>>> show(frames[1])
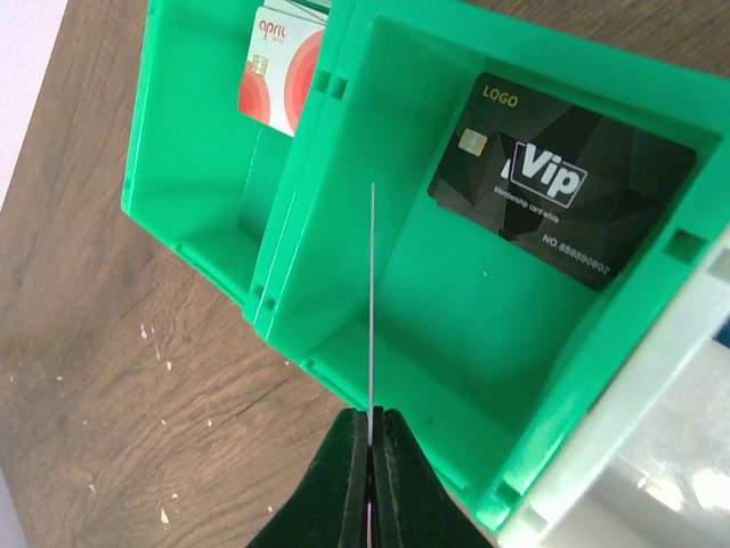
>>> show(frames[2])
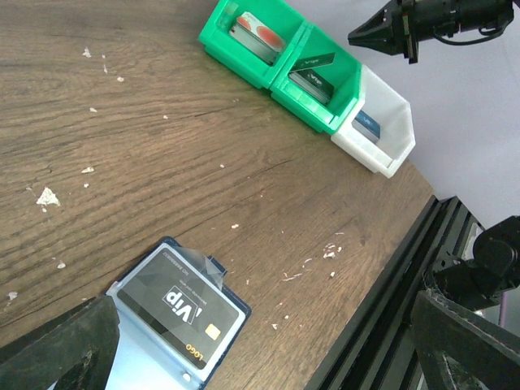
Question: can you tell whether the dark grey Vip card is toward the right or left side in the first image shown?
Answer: Right.

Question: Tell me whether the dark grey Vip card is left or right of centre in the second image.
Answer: Left.

